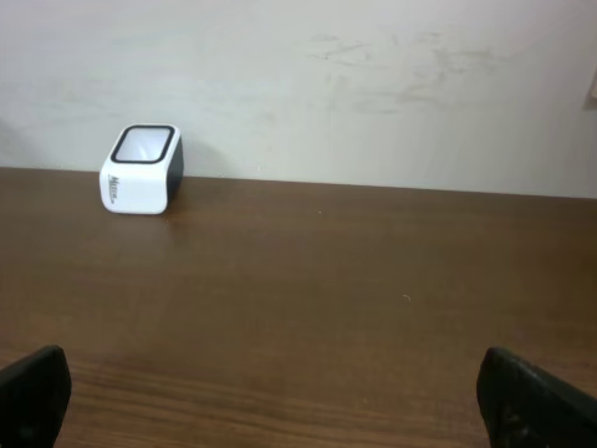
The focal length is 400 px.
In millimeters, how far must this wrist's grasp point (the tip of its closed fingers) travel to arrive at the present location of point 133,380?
244

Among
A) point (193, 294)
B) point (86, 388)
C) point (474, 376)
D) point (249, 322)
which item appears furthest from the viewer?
point (193, 294)

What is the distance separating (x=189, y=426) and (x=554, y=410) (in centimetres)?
24.6

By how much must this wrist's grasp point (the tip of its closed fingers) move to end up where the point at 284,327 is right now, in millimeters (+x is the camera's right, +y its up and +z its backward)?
(-6, -55, -256)

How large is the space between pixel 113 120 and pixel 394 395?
549 mm

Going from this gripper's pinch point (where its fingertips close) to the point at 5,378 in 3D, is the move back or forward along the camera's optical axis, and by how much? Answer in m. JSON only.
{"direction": "back", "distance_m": 0.023}

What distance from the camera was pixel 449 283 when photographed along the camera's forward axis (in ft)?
1.380

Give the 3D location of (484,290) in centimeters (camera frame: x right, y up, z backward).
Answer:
(18.2, -6.5, -41.1)

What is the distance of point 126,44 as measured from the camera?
1.803ft

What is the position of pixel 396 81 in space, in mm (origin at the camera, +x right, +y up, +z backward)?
(130, 192, -553)

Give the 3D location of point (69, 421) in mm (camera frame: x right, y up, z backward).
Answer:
(-155, -134, -260)

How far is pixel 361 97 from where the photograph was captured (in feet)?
1.857

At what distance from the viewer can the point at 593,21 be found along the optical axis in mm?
507

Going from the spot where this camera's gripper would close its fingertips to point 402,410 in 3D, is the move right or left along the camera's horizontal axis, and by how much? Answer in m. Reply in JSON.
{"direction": "right", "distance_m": 0.079}

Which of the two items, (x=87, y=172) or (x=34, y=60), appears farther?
(x=87, y=172)

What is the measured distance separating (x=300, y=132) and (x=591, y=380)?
0.432 meters

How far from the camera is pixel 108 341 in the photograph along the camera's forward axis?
0.325m

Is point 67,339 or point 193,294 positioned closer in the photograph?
point 67,339

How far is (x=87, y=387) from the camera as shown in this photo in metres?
0.285

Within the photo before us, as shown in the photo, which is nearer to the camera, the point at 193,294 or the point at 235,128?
the point at 193,294

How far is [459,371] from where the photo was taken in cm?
32.0

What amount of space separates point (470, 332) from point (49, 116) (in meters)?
0.654

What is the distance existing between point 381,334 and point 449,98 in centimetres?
36.1

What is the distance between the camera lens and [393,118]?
57.7 centimetres

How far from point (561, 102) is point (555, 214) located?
147 mm

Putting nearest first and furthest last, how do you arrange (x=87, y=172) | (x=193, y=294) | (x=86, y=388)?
1. (x=86, y=388)
2. (x=193, y=294)
3. (x=87, y=172)

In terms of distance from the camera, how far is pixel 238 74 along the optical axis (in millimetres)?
560
